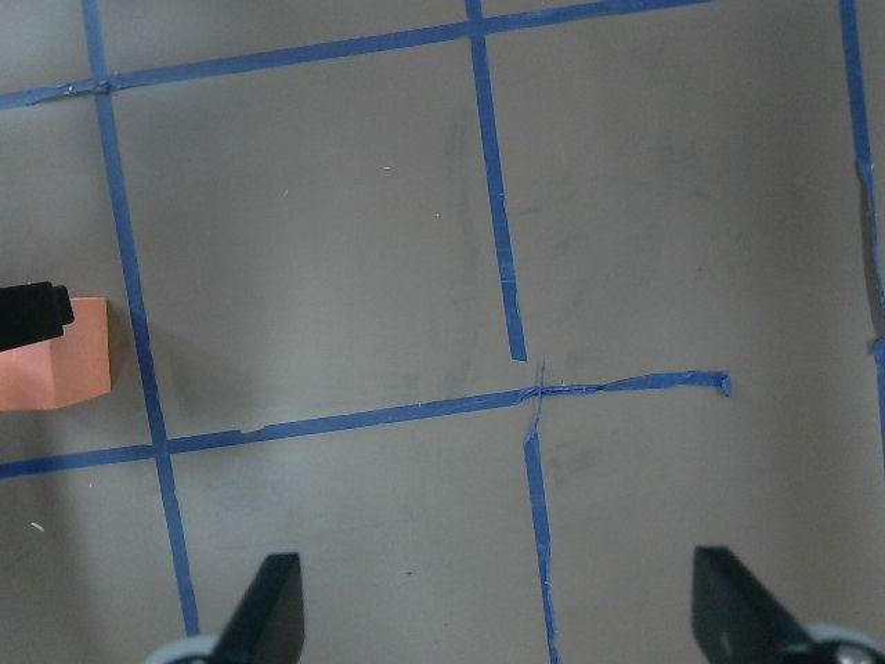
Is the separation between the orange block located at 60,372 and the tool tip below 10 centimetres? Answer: No
